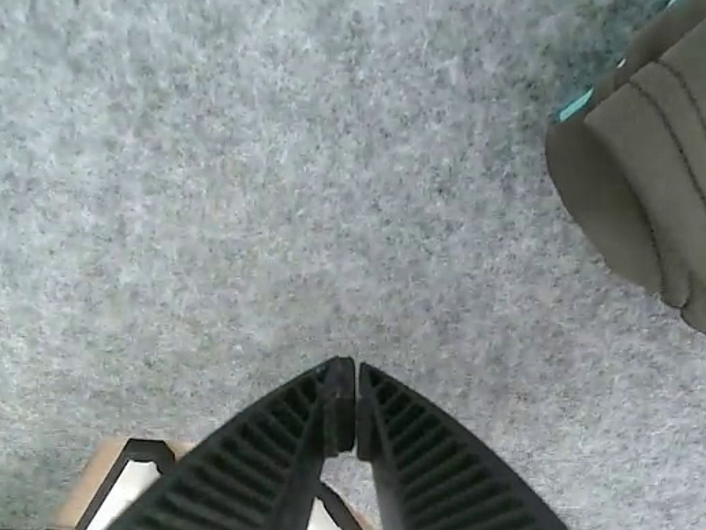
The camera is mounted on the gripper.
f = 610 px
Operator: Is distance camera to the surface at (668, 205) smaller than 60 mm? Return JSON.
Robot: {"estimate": false}
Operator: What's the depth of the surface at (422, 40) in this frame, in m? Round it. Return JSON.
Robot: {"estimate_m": 0.17}
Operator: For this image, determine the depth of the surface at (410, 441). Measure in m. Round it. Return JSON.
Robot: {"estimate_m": 0.11}
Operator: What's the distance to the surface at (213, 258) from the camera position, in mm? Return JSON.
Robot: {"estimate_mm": 201}
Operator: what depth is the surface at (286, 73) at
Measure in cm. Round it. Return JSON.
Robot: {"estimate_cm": 18}
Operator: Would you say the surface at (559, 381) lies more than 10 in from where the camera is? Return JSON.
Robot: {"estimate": false}
